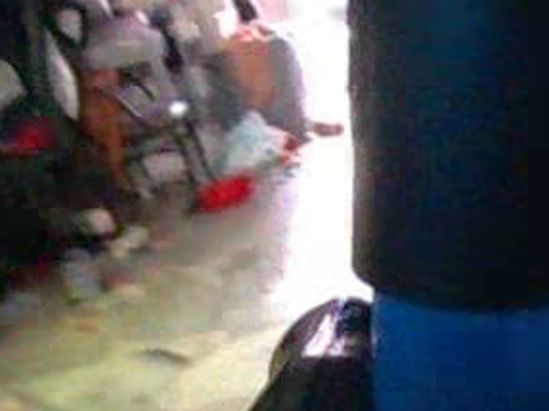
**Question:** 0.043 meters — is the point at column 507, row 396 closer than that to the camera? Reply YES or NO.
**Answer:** NO

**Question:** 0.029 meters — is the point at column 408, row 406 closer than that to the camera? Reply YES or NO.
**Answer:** NO

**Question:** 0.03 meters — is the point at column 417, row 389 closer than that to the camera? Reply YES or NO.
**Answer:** NO

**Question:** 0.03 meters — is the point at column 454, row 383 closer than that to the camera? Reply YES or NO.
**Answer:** NO

